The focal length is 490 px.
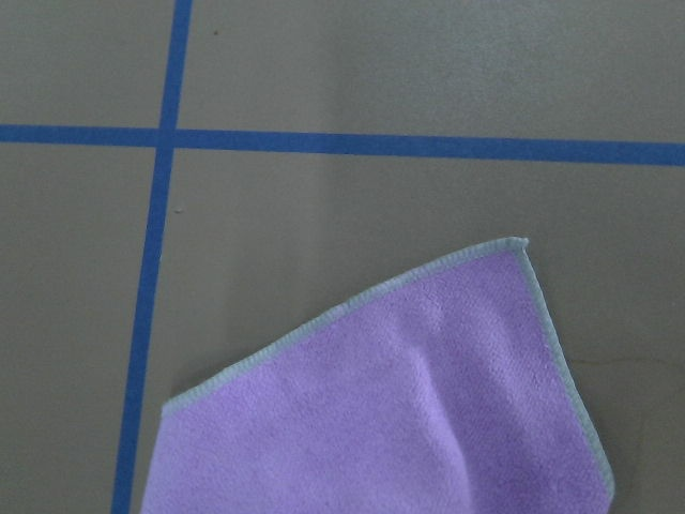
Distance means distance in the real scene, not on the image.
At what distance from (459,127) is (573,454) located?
0.496ft

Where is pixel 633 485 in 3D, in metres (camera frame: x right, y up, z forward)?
(0.122, -0.097, 0.208)

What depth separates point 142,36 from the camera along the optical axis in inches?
10.61

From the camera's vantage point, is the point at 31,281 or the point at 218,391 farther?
the point at 31,281

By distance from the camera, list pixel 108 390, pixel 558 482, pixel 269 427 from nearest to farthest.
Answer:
1. pixel 558 482
2. pixel 269 427
3. pixel 108 390

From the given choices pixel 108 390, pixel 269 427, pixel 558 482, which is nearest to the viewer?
pixel 558 482

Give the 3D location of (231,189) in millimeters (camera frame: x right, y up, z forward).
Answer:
(-57, 34, 252)

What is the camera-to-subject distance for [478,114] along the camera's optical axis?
23.3 centimetres

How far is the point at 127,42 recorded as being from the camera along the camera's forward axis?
0.27 m

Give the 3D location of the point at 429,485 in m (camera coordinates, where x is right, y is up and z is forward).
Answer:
(0.037, -0.099, 0.212)

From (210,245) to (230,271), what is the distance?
0.02 m

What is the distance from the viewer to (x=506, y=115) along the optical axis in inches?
9.07

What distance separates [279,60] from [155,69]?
7.0 centimetres

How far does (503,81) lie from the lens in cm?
23.2

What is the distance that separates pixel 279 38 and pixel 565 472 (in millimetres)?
243

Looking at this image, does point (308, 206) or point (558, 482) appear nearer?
point (558, 482)

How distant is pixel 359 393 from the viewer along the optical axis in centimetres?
22.9

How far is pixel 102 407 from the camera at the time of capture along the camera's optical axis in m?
0.25

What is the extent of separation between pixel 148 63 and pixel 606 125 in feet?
0.76

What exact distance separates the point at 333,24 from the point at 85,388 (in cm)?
22.6

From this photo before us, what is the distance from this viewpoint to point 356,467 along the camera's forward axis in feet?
0.73

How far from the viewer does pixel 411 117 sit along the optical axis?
0.24 metres

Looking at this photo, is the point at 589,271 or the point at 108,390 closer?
the point at 589,271
